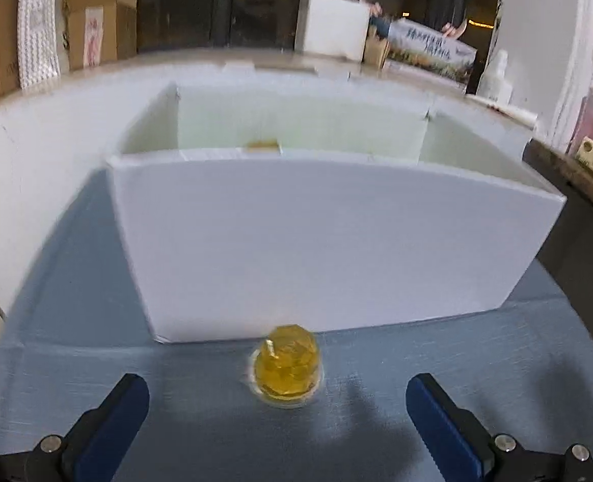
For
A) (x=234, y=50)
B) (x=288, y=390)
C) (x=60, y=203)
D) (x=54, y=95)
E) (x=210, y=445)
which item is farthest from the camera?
(x=234, y=50)

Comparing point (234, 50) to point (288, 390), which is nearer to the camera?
point (288, 390)

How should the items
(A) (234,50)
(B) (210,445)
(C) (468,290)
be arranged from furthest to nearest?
(A) (234,50), (C) (468,290), (B) (210,445)

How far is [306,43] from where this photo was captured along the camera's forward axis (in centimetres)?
69.1

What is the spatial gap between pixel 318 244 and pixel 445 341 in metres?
0.14

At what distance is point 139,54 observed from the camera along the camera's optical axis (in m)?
0.69

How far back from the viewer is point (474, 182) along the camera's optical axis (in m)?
0.14

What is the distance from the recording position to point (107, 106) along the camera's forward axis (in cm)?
35.1

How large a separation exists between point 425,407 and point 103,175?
1.407 ft

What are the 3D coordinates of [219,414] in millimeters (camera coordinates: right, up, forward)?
(-41, -91, 144)

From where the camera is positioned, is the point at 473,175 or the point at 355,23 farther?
the point at 355,23

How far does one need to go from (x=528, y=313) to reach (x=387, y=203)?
0.23 metres

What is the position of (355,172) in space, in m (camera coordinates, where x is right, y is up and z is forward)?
(0.024, 0.029, 0.126)

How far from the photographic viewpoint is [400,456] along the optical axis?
0.14 m

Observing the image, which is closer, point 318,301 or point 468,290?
point 318,301

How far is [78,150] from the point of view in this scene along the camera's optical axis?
14.57 inches

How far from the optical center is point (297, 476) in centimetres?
12.3

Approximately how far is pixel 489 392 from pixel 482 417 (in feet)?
0.07

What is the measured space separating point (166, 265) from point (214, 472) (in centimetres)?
10.5

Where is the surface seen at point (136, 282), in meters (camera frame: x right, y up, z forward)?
(-0.079, -0.018, 0.140)

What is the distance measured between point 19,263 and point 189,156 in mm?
601

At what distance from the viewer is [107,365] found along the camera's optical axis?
0.503 ft

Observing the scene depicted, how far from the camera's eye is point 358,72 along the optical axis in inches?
18.50
